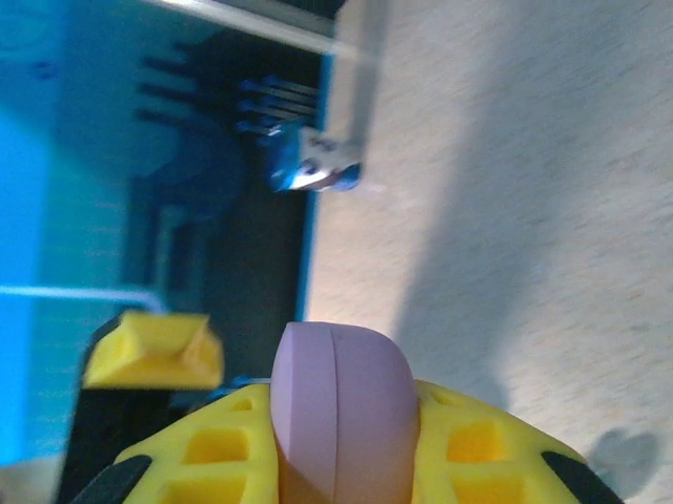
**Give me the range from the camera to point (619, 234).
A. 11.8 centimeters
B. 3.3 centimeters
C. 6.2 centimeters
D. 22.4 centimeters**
D

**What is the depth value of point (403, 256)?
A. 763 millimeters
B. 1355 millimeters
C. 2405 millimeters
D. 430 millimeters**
D

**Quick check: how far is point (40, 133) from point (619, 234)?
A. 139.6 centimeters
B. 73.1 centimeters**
B

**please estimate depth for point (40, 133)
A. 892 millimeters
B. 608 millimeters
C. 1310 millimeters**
B

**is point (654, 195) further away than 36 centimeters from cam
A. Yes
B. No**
B

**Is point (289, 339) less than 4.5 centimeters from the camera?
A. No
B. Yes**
A

